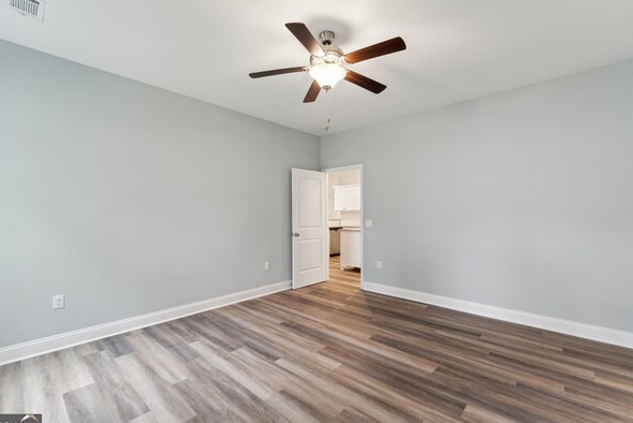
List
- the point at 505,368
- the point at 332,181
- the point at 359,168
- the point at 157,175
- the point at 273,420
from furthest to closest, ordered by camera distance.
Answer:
the point at 332,181, the point at 359,168, the point at 157,175, the point at 505,368, the point at 273,420

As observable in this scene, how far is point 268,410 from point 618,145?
4.03 meters

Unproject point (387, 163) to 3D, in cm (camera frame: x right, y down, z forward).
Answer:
(116, -78, 458)

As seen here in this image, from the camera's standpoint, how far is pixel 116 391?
210cm

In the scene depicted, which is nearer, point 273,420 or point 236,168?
point 273,420

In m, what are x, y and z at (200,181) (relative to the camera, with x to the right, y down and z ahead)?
(-1.56, -0.40, 3.77)

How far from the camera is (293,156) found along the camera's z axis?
16.4 feet

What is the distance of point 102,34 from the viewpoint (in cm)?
240

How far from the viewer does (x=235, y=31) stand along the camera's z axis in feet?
7.66

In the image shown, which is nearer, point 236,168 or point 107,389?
point 107,389

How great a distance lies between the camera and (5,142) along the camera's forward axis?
8.18 ft

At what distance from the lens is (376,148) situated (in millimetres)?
4708

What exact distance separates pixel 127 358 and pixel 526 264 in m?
4.32

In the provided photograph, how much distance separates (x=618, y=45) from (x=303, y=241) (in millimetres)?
4369

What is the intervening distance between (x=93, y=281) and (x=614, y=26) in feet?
17.3

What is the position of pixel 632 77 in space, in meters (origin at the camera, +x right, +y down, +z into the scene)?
(3.11, -1.32, 2.76)

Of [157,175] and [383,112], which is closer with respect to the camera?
[157,175]

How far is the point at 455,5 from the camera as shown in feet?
6.74

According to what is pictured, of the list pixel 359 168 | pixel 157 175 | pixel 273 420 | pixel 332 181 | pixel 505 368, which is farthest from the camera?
pixel 332 181

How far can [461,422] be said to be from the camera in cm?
179

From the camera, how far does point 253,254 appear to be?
4412mm

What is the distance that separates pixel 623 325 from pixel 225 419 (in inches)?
148

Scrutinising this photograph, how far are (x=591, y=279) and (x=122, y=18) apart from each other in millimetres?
5012
